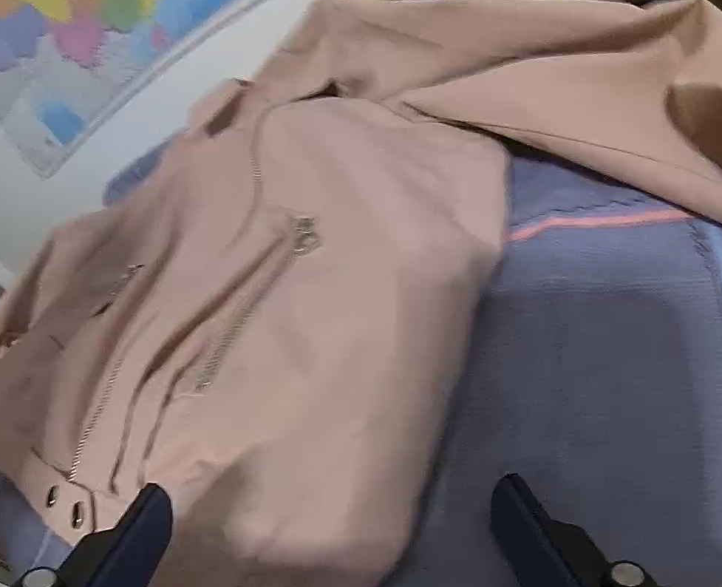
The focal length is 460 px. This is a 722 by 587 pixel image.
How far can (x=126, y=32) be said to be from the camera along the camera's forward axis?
17.72 inches

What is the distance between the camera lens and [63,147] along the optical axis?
0.600 meters

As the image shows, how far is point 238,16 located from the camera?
43.3cm

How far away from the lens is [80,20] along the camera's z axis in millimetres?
440

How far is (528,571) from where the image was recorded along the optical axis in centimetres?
7.6

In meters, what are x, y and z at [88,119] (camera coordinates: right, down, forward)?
(-0.392, -0.278, 0.555)

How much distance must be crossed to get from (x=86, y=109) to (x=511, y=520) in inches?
27.85

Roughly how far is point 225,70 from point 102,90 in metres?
0.198

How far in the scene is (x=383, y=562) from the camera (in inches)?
3.83

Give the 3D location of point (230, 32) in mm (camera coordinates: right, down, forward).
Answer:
(-139, -308, 448)

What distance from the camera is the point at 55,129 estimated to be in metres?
0.577

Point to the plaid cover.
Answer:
[621,403]

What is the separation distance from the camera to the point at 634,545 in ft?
0.257

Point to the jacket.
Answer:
[251,328]
